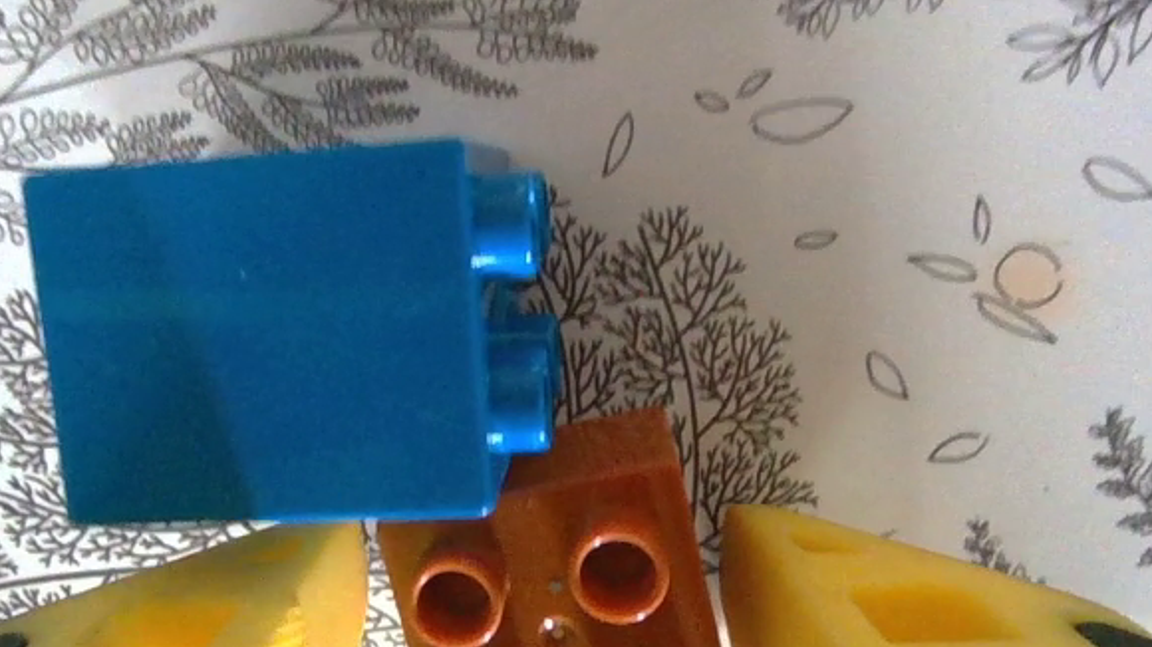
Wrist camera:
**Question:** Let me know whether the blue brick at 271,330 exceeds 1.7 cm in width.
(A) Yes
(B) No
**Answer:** (A) Yes

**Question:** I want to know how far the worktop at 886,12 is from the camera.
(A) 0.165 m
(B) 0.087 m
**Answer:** (B) 0.087 m

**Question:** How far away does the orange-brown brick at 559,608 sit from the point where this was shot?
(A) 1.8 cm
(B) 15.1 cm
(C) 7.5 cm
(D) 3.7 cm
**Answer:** (C) 7.5 cm

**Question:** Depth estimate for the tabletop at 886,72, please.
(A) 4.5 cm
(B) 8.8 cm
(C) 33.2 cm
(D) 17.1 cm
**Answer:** (B) 8.8 cm

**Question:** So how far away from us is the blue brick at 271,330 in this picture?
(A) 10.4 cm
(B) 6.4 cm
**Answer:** (B) 6.4 cm

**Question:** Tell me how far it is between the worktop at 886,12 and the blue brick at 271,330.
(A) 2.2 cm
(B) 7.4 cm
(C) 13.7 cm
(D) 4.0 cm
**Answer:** (B) 7.4 cm

